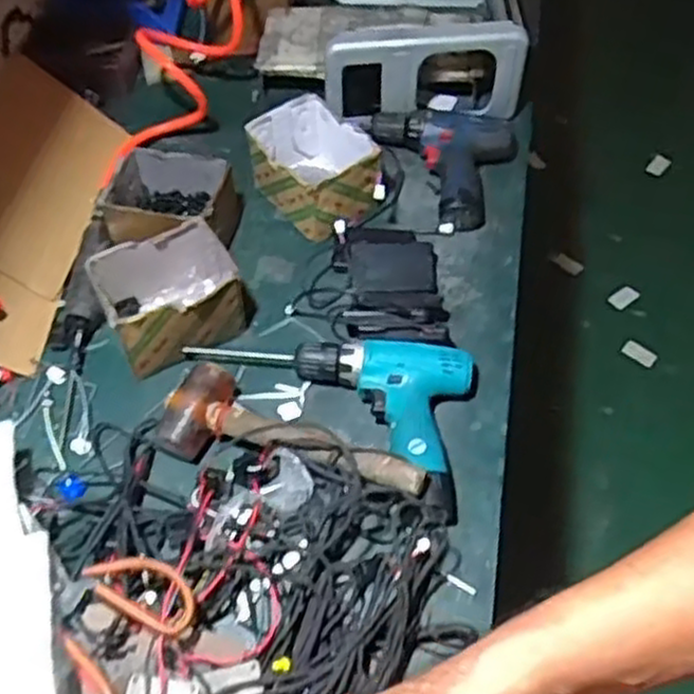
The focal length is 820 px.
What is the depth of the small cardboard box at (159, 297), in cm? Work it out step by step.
Edges: (108, 322), (236, 264)
True size ≈ 15.6 cm
Size in the image = √((236 − 108)² + (322 − 264)²) = 141 px
Depth = focal length × true size ÷ size in the image = 820 × 15.6 ÷ 141 = 90.7 cm
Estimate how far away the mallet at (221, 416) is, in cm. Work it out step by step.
Edges: (185, 377), (420, 496)
True size ≈ 26.2 cm
Size in the image = √((420 − 185)² + (496 − 377)²) = 263 px
Depth = focal length × true size ÷ size in the image = 820 × 26.2 ÷ 263 = 81.7 cm
